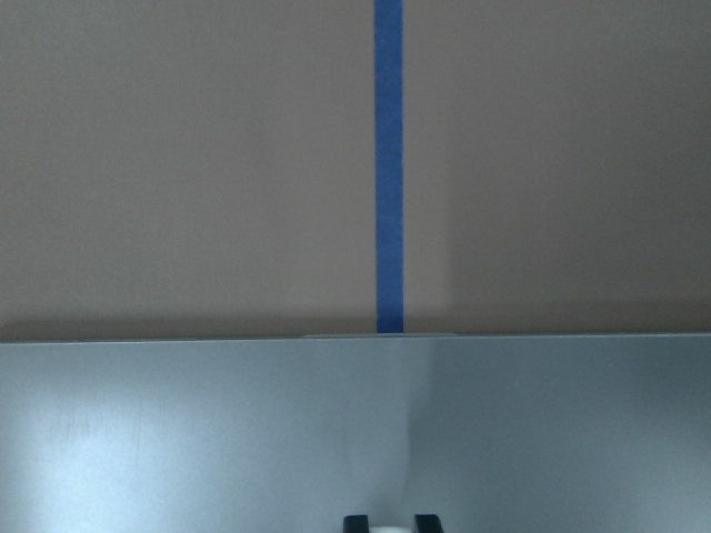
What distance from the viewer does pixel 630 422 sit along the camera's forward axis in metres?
0.182

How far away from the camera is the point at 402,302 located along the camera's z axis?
19.1 cm

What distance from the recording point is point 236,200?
18.8 cm

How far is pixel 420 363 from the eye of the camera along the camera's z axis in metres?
0.183

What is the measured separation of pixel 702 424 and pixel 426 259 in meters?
0.113

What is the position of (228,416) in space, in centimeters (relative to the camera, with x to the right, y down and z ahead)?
(-4.6, 5.4, 18.6)

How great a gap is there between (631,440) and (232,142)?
0.178 m

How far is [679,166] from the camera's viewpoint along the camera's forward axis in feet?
0.600

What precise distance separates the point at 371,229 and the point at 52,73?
128 millimetres

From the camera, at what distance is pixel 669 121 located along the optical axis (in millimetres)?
181

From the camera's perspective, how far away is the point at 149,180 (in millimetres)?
188

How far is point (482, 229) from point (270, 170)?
80 mm

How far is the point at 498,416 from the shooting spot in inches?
7.21

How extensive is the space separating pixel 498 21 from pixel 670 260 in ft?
0.346

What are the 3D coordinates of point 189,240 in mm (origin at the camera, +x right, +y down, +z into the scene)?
(-61, -10, 190)

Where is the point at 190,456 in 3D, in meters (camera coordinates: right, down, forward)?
(-0.060, 0.068, 0.187)

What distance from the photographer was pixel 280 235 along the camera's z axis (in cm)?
18.9

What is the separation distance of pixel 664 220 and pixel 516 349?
0.235 ft
